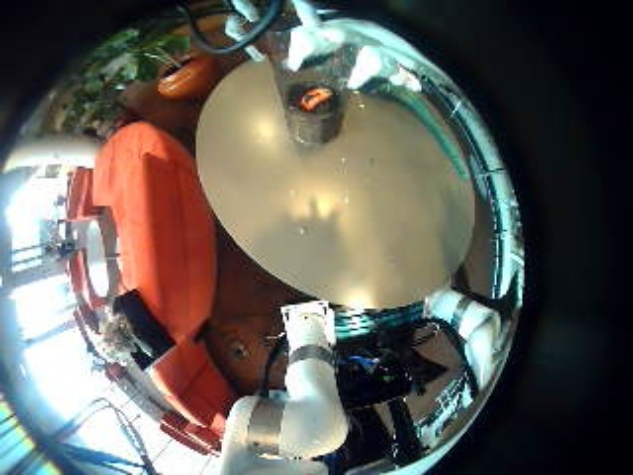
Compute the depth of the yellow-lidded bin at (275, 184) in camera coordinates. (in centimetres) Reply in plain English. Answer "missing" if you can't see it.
missing

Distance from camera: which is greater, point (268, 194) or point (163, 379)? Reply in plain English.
That's point (163, 379).

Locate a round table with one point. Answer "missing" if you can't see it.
(347, 189)

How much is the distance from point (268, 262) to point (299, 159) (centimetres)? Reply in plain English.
They're about 23.2 centimeters apart.

